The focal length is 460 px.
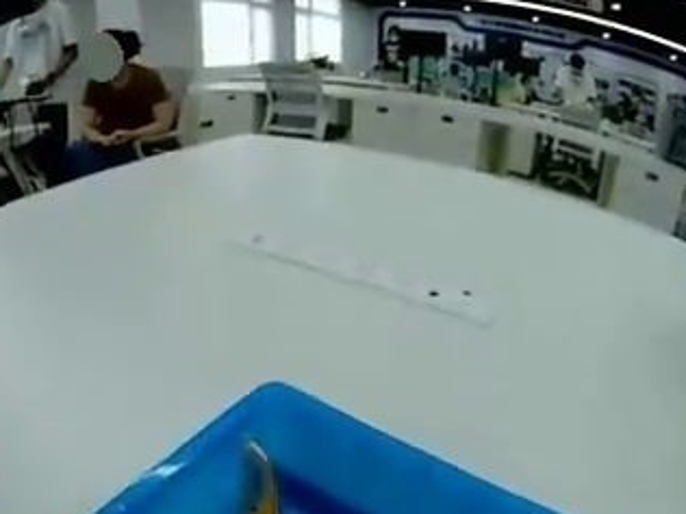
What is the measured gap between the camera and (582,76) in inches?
144.52

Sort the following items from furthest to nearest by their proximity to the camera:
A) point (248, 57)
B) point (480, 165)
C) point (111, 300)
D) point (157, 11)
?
1. point (248, 57)
2. point (157, 11)
3. point (480, 165)
4. point (111, 300)

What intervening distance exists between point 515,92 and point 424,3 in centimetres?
208.8

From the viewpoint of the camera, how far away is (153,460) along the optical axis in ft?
0.706

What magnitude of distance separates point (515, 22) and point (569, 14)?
743mm

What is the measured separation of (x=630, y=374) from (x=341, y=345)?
0.251 meters

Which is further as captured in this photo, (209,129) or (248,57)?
(248,57)

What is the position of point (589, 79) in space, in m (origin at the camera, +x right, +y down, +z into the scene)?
(2.367, -1.711, 3.645)

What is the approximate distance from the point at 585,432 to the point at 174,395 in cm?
27.5

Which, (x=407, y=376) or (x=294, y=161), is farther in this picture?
(x=294, y=161)

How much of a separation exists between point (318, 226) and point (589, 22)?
552.6 cm

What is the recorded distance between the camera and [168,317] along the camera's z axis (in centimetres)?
34.5

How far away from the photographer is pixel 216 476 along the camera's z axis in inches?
7.05

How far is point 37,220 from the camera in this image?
0.546 meters

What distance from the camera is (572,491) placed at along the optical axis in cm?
21.9

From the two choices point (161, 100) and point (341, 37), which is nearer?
point (161, 100)

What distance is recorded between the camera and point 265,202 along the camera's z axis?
61.0 centimetres

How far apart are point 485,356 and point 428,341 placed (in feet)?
0.150

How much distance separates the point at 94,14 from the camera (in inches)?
140.58

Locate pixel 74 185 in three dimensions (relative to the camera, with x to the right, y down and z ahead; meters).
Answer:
(-0.458, -0.139, 0.696)

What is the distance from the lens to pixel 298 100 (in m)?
2.683

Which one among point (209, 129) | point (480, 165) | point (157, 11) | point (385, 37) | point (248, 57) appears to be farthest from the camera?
point (385, 37)

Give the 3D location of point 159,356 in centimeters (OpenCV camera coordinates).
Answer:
(-12.9, 7.0, 29.9)
